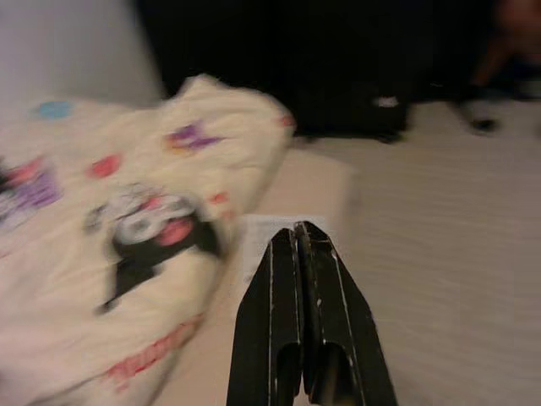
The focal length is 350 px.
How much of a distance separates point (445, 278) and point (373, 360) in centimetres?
99.6

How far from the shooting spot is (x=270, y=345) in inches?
2.66

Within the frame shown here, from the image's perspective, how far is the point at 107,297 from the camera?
1.490 feet

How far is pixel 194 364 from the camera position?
0.46 metres

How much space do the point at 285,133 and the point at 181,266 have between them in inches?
15.92

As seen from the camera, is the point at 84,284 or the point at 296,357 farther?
the point at 84,284

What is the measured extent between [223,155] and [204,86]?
25.4cm

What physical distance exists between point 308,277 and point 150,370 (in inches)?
16.03

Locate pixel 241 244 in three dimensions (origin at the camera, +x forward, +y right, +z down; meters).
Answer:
(0.587, -0.055, 0.068)

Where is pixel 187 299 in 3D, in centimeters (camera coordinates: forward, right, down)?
(47.1, -11.7, 12.8)

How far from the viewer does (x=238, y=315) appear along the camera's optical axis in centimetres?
7.8

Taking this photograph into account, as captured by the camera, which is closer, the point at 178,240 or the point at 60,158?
the point at 178,240

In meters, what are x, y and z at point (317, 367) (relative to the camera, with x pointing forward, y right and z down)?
(0.071, 0.009, 0.033)

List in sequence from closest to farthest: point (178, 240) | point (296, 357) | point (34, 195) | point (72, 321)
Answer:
point (296, 357) < point (72, 321) < point (178, 240) < point (34, 195)

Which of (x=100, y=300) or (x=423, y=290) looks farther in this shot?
(x=423, y=290)

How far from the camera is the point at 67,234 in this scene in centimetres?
52.6

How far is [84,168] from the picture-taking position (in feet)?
2.57

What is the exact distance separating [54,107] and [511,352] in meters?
1.29

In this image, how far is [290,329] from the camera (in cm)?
7.0

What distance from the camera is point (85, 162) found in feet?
2.62

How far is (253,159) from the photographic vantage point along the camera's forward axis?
668 mm

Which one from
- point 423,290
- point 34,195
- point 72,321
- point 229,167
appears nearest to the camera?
point 72,321

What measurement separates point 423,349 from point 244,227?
0.56 meters
